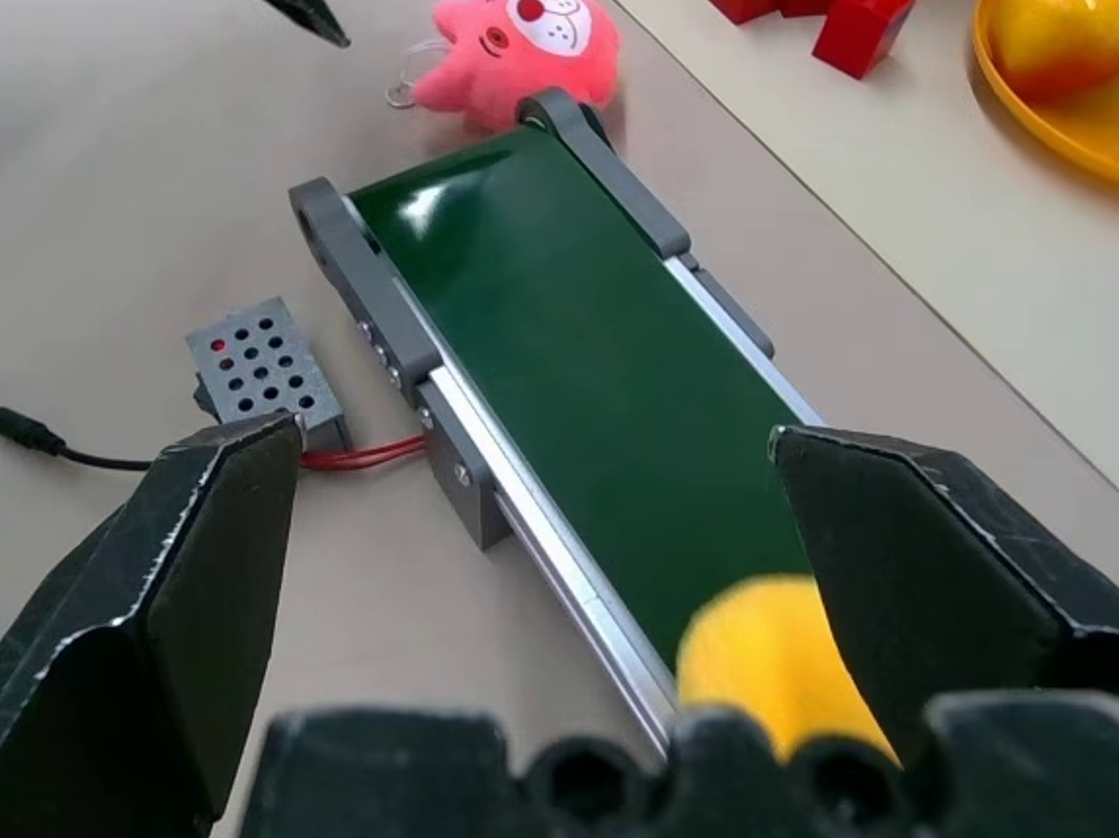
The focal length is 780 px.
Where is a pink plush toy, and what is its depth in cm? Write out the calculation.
Pixel: (526, 36)
Edges: (425, 75), (615, 29)
Apparent size = sqrt((615 - 425)^2 + (75 - 29)^2) = 195 px
Physical size ≈ 9.0 cm
Depth = focal length * physical size / apparent size = 780 * 9.0 / 195 = 36.0 cm
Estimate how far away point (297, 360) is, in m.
0.278
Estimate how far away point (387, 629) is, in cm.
26.1
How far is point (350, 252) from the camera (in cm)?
25.6
